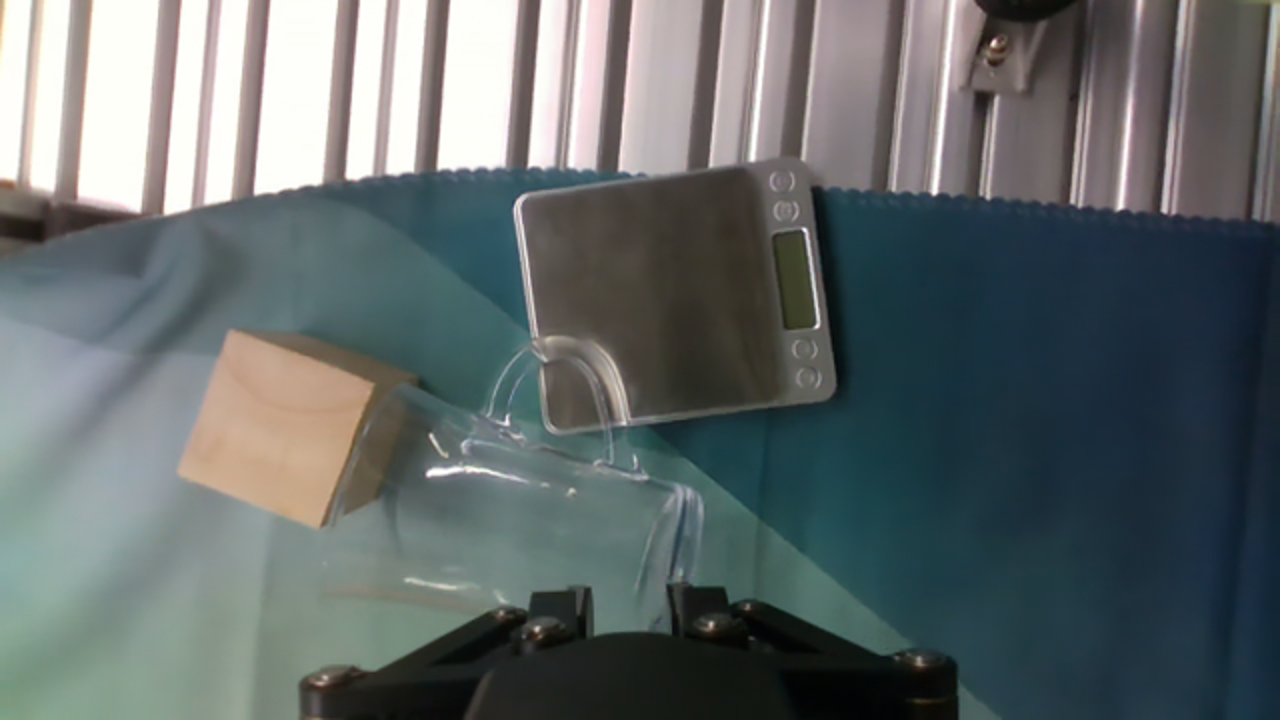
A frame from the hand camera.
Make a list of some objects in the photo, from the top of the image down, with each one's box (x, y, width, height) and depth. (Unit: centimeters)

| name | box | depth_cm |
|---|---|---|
| silver digital scale | [514, 158, 322, 274] | 38.2 |
| wooden block | [178, 330, 238, 198] | 34.3 |
| clear plastic pitcher | [324, 340, 378, 290] | 39.8 |

